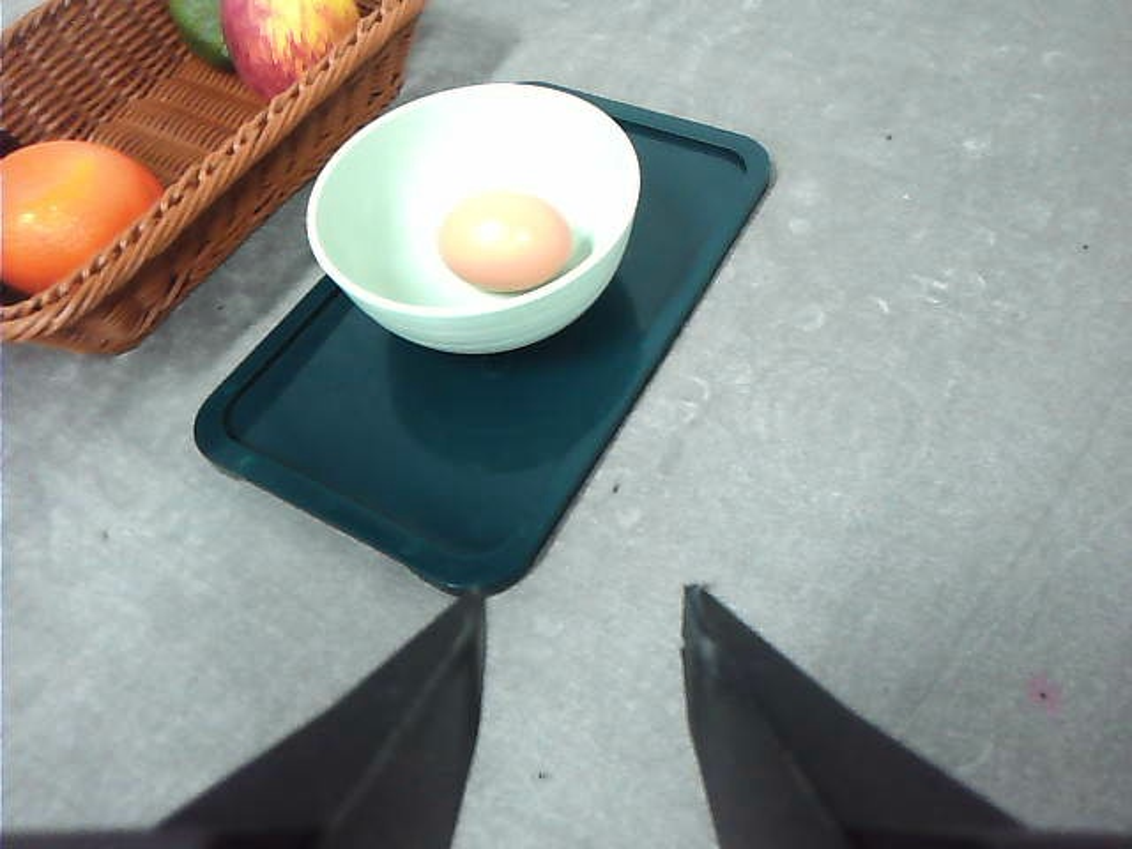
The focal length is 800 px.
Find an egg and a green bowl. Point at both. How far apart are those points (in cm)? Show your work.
Egg: at (506, 241), depth ≈ 33.2 cm
Green bowl: at (398, 266), depth ≈ 35.6 cm
Gap across the image ≈ 5.1 cm
Depth gap = 35.6 − 33.2 = 2.4 cm
Straight-line distance = √(gap across the image² + depth gap²) = √(5.1² + 2.4²) = 5.6 cm
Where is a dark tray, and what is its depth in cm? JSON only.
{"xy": [478, 460], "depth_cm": 31.9}
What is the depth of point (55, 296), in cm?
30.7
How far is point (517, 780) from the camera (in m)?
0.258
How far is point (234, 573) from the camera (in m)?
0.305
